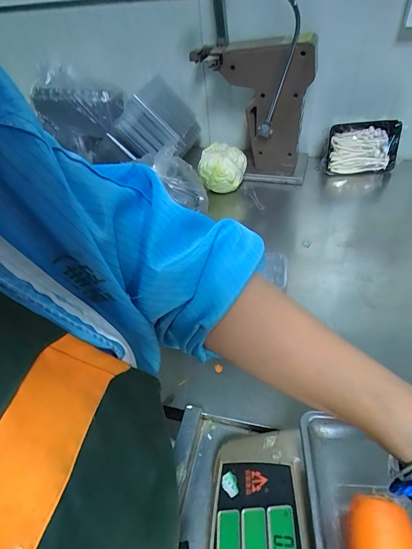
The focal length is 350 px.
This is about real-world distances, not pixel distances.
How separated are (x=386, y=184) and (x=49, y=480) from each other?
3.171 feet

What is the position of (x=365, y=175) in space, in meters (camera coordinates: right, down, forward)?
(0.402, -0.249, 0.873)

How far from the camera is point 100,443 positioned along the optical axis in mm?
207

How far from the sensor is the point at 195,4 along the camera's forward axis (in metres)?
0.812

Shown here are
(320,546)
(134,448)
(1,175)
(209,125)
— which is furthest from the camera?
(209,125)

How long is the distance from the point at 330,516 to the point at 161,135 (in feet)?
2.681

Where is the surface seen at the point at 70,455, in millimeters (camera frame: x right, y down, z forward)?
(-73, 97, 186)

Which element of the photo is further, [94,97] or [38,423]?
[94,97]

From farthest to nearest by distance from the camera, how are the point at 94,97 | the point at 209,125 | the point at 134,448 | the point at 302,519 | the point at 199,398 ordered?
the point at 209,125 → the point at 94,97 → the point at 199,398 → the point at 302,519 → the point at 134,448

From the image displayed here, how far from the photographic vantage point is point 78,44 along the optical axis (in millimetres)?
899

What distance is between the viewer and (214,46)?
79.4 cm

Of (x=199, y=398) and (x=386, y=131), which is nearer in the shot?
(x=199, y=398)

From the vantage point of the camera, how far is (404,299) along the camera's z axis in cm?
62.0

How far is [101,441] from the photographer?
20.8 centimetres

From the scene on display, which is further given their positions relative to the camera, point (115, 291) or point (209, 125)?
point (209, 125)

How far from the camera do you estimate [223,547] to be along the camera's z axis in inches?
14.13

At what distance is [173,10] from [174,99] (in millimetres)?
203

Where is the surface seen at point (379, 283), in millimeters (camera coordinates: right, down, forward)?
(322, 17, 644)

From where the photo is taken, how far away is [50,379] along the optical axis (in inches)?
7.34

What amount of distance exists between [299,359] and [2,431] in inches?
6.72

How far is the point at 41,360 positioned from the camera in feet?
0.604

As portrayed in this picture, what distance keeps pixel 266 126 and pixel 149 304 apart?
2.338 feet

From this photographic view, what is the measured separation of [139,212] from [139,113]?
0.732 m
